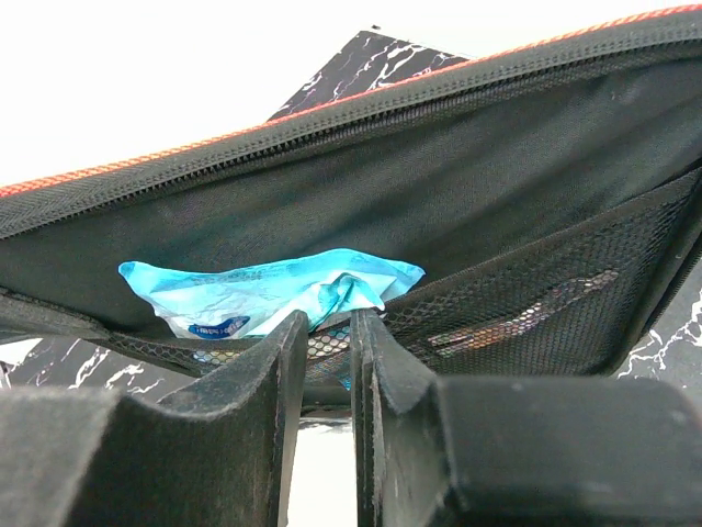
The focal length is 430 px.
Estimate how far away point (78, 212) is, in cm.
10.8
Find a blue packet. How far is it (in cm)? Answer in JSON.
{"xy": [239, 302], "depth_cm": 14.7}
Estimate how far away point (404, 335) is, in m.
0.181
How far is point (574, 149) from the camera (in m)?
0.127
